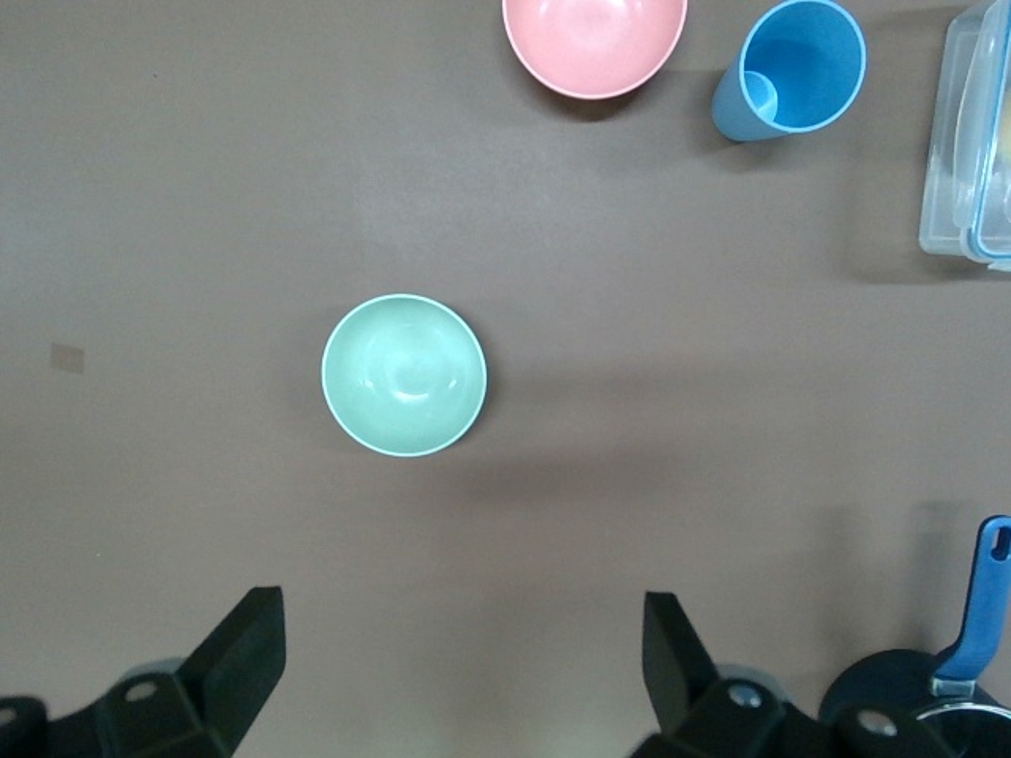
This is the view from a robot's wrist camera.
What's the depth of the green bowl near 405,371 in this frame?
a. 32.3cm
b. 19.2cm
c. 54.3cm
c.
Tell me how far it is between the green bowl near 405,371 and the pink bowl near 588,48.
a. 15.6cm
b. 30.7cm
b.
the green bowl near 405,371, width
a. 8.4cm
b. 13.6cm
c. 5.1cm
b.
